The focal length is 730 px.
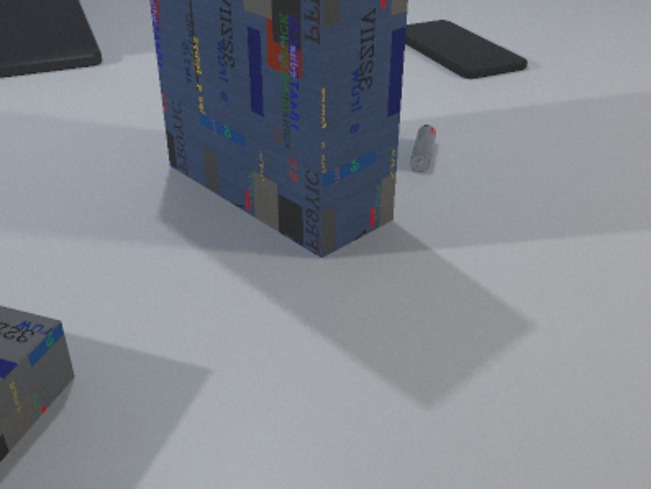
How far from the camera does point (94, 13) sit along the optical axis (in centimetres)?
83.8

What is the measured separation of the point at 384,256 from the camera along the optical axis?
429 mm

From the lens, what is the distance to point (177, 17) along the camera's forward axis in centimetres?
44.0

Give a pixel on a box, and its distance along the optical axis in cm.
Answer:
(281, 18), 37.0 cm

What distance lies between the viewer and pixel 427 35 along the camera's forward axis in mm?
747

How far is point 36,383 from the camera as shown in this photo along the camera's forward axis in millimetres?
315

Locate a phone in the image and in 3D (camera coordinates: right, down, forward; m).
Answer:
(461, 50), at (0.132, -0.189, 0.709)

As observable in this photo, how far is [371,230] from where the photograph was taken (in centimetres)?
45.0

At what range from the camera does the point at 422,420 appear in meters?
0.324

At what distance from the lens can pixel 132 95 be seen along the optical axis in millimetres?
632
